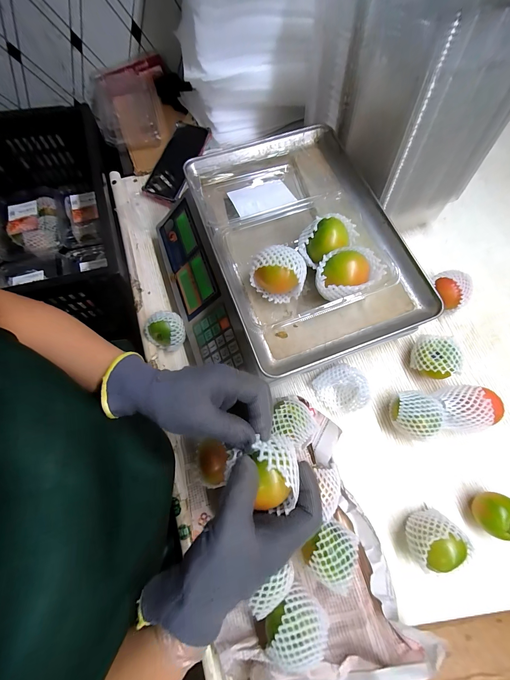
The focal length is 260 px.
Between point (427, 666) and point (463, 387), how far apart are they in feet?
1.051

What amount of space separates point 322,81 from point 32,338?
1.666 ft

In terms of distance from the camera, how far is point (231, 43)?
448mm

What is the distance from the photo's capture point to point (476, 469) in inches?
14.68

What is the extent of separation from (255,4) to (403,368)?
593mm

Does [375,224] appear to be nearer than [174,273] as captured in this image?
Yes

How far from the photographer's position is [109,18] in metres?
0.726

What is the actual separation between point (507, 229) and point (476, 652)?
0.647 metres

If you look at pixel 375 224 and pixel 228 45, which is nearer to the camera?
pixel 375 224

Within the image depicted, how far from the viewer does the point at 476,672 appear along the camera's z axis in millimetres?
295

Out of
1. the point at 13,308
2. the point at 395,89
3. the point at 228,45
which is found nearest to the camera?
the point at 13,308

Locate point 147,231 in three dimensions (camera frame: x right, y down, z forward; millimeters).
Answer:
(-210, -211, 509)

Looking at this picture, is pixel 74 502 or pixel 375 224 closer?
pixel 74 502

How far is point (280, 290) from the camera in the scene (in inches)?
12.34

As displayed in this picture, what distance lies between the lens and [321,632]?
28.5cm

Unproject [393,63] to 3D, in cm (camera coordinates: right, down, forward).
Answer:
(16.4, -32.8, 31.0)

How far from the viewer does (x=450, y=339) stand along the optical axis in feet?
1.218

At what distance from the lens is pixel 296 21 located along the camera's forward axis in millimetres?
402

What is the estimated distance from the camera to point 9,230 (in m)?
0.619

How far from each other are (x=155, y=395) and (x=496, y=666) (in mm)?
486

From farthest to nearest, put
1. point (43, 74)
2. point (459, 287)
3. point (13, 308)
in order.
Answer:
point (43, 74)
point (459, 287)
point (13, 308)

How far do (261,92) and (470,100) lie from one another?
14.60 inches

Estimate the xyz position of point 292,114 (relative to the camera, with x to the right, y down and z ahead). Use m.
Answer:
(0.071, -0.431, 0.500)
